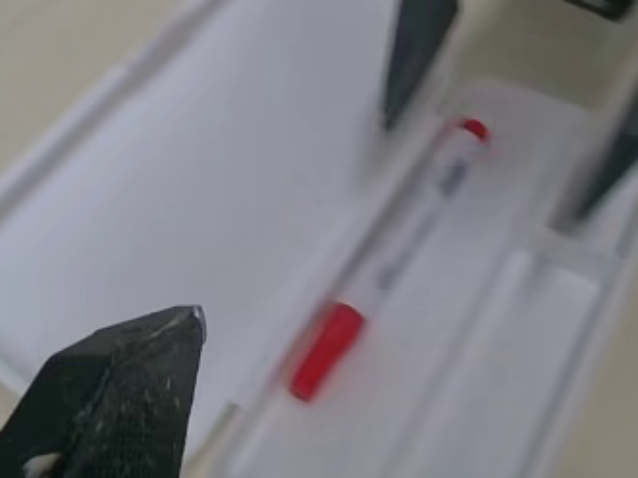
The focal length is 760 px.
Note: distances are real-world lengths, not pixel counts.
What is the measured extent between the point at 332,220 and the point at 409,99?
0.05 metres

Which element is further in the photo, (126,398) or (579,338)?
(579,338)

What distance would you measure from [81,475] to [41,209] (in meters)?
0.16

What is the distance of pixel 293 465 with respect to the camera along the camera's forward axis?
0.23m

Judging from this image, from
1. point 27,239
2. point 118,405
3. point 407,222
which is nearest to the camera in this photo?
point 118,405

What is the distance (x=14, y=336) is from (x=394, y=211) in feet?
0.43

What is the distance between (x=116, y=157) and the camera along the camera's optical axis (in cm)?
22.4

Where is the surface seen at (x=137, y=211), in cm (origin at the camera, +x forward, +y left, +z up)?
(22.6, 5.2, 0.8)

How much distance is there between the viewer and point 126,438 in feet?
0.25

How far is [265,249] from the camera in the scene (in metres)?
0.25

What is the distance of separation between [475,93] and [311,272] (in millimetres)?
106

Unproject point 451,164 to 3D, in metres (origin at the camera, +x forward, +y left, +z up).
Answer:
(0.287, -0.051, 0.028)

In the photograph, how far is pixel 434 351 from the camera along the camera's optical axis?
0.24 meters

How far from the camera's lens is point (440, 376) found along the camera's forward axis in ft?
0.79

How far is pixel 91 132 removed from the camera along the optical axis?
0.22 meters

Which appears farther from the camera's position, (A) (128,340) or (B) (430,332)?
(B) (430,332)

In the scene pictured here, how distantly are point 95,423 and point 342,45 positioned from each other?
0.22 metres

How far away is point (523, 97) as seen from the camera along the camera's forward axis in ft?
0.99

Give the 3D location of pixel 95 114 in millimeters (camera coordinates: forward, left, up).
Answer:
(219, 61, 34)

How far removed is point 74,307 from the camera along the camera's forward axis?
0.706ft

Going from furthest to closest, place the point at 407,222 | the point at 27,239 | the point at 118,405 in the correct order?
the point at 407,222 → the point at 27,239 → the point at 118,405

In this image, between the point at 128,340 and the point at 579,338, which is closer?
the point at 128,340

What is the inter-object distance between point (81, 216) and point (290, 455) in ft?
0.30
